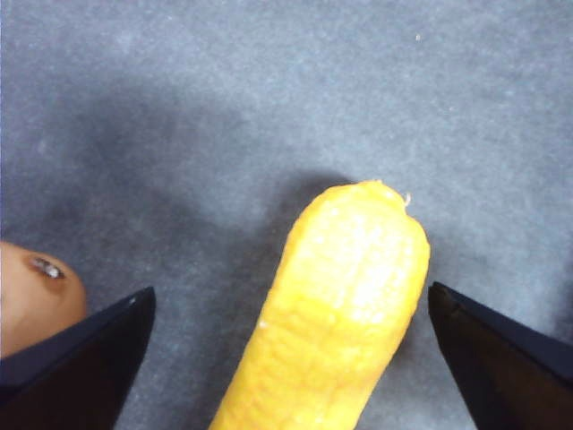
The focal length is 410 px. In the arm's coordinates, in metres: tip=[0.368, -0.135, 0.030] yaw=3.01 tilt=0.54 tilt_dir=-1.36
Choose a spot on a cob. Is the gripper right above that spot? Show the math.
Cob: pixel (336, 305)
Where the gripper would land: (293, 297)
Gap right in the image ≈ 0.016 m
Gap up in the image ≈ -0.001 m
Image right, in the arm's axes = (cos(yaw), sin(yaw)) = (cos(3.01), sin(3.01)) = (-0.991, 0.131)
Image up, in the arm's axes = (-sin(yaw), cos(yaw)) = (-0.131, -0.991)
Move = gap right * image right + gap up * image up = 0.016 * (-0.991, 0.131) + (-0.001) * (-0.131, -0.991) = (-0.016, 0.003) m
New position = tip + move = (0.368, -0.135) + (-0.016, 0.003) = (0.352, -0.132) m
Distance to move = sqrt((-0.016)^2 + 0.003^2) = 0.016 m
Lined up (within 0.02 m)? 0.016 < 0.02, so yes
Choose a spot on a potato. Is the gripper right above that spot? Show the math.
Potato: pixel (36, 300)
Where the gripper would land: (293, 297)
Gap right in the image ≈ -0.072 m
Gap up in the image ≈ 0.001 m
Image right, in the arm's axes = (cos(yaw), sin(yaw)) = (cos(3.01), sin(3.01)) = (-0.991, 0.131)
Image up, in the arm's axes = (-sin(yaw), cos(yaw)) = (-0.131, -0.991)
Move = gap right * image right + gap up * image up = -0.072 * (-0.991, 0.131) + 0.001 * (-0.131, -0.991) = (0.071, -0.010) m
New position = tip + move = (0.368, -0.135) + (0.071, -0.010) = (0.439, -0.145) m
Distance to move = sqrt(0.071^2 + (-0.010)^2) = 0.072 m
Lined up (within 0.02 m)? 0.072 >= 0.02, so no
